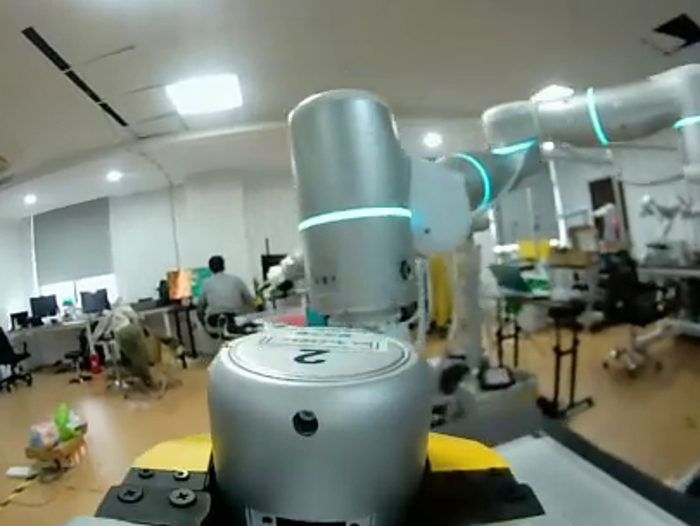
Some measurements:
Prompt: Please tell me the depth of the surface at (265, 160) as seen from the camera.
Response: Depth: 461 centimeters.

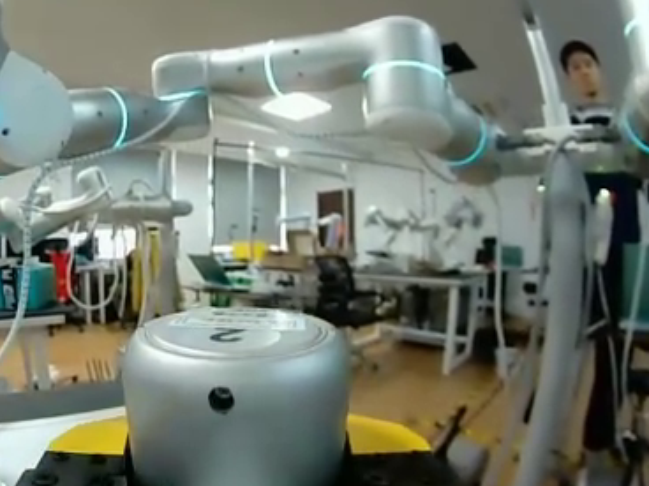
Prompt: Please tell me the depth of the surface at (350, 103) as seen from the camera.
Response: Depth: 408 centimeters.

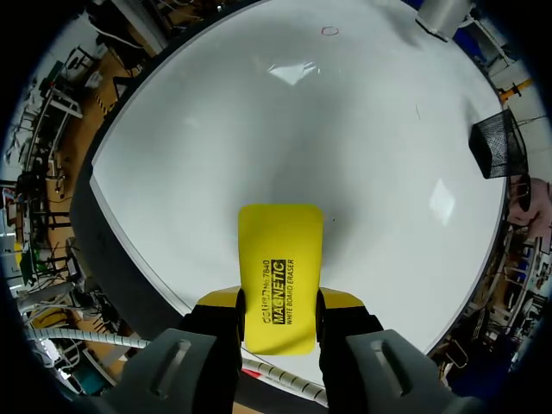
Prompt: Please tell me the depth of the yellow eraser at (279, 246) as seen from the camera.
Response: Depth: 10 centimeters.

